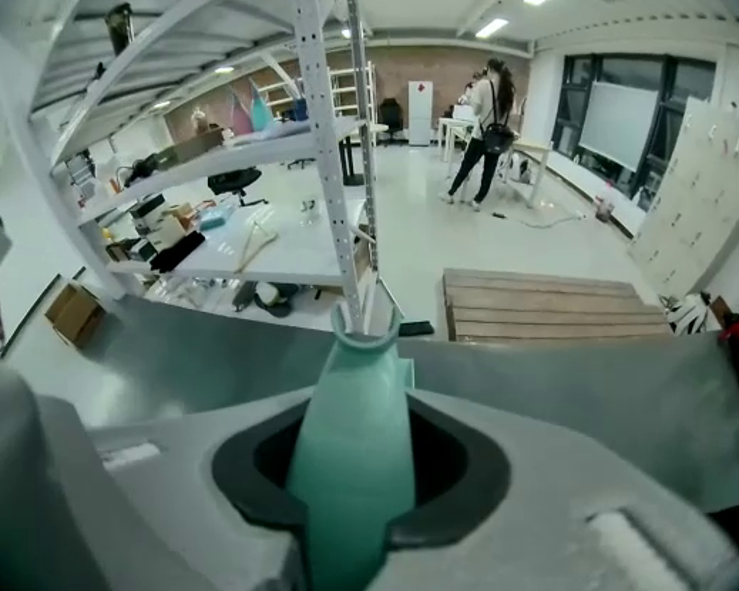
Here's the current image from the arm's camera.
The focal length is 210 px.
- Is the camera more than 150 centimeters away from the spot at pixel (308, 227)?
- no
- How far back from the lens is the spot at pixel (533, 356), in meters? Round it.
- 0.77 meters
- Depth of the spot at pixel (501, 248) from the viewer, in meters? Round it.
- 1.71 meters
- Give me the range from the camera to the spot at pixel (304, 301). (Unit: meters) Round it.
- 1.20 meters
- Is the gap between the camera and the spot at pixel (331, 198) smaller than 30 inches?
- yes
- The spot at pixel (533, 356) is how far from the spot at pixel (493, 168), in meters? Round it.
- 1.95 meters
